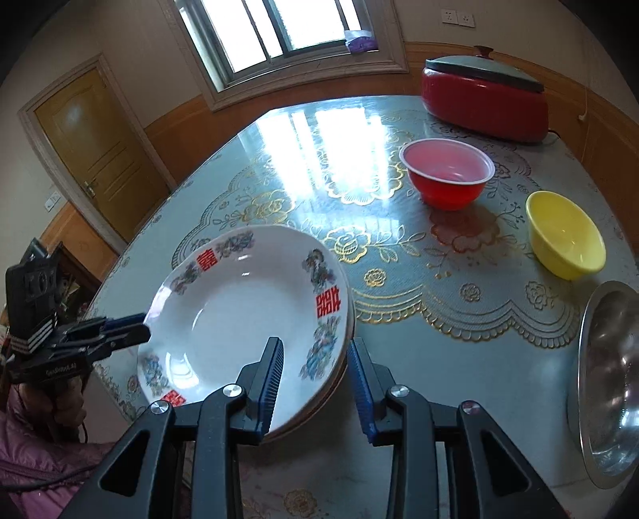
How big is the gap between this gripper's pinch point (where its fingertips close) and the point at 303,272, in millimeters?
91

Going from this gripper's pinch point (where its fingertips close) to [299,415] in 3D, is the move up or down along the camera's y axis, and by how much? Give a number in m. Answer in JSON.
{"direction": "down", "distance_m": 0.045}

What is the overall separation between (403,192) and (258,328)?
247 mm

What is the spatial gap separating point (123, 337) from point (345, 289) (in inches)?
7.68

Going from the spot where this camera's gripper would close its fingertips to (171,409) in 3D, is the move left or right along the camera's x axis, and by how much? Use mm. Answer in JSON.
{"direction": "left", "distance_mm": 49}

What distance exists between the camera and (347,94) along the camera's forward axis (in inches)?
43.78

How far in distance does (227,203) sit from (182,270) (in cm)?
20.6

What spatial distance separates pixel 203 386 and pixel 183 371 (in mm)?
26

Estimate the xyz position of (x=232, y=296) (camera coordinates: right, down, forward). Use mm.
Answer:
(-82, 19, 235)

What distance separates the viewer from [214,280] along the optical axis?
0.243 m

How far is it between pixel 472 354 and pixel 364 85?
1.433 meters

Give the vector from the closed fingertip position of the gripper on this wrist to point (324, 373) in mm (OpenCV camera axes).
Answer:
(5, 21, 13)

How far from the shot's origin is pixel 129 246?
0.444 meters

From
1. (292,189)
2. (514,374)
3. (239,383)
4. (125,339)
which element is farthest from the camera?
(292,189)

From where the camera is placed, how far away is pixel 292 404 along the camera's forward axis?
0.458 feet

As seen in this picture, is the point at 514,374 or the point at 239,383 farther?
the point at 514,374

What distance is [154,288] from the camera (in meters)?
0.323

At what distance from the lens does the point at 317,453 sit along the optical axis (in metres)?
0.153

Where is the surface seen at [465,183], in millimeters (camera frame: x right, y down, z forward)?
(150, -95, 198)

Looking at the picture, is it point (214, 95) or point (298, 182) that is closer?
point (298, 182)

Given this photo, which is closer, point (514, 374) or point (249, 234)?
point (514, 374)

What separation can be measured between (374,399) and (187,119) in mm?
2331

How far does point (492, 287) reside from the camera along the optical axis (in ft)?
0.617

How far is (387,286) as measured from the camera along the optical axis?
0.223 meters

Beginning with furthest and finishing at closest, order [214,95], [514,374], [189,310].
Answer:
1. [214,95]
2. [189,310]
3. [514,374]

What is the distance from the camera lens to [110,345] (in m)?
0.152

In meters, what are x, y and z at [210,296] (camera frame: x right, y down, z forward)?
(-0.109, 0.019, 0.240)
